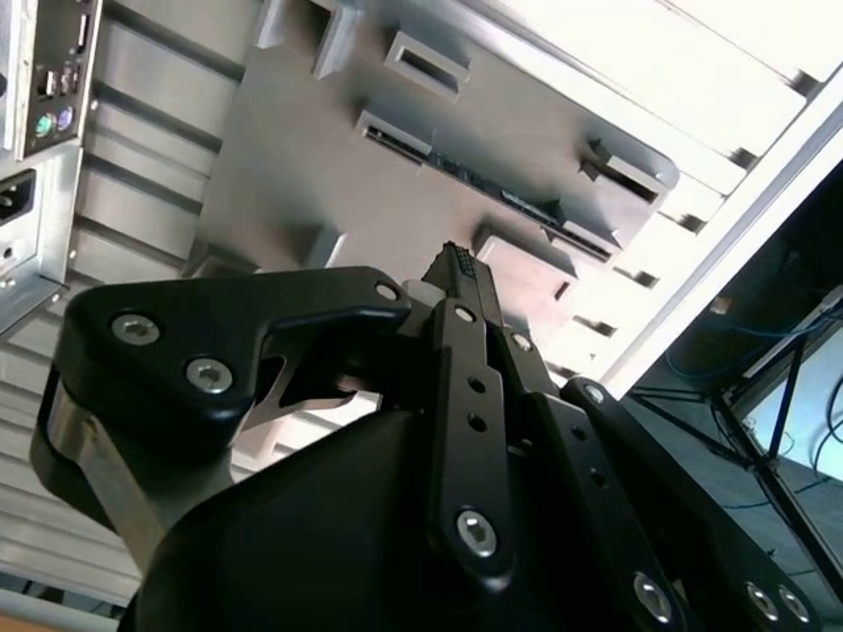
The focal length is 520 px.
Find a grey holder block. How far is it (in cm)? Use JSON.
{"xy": [411, 58], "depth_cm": 22.6}
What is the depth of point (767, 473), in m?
1.046
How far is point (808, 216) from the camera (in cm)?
111.2
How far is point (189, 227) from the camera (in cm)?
30.0
